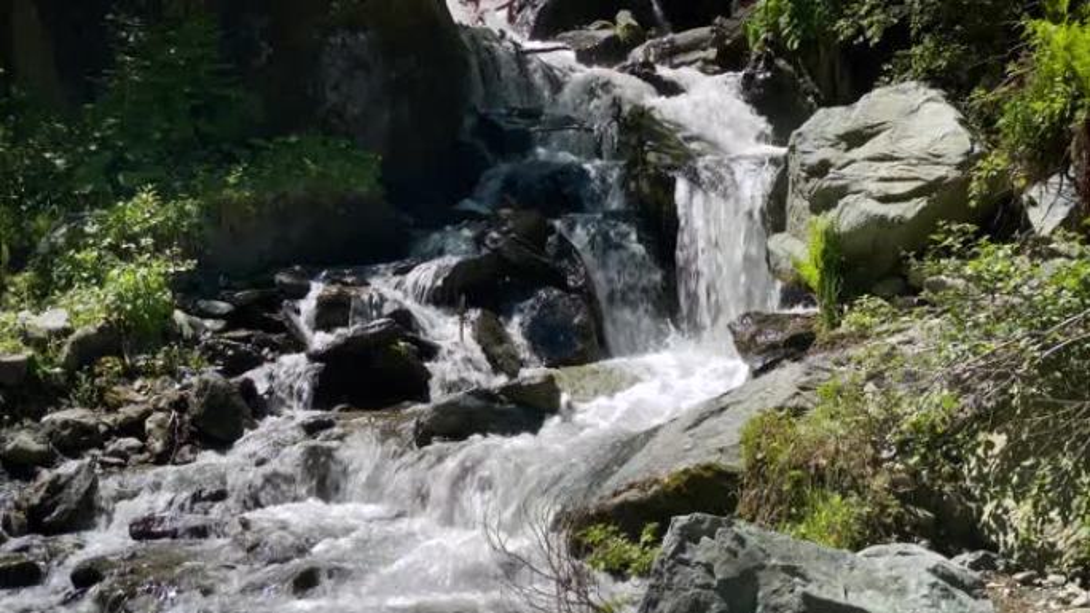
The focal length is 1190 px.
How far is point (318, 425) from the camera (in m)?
10.859
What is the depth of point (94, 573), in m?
8.109
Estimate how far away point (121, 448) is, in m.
10.625
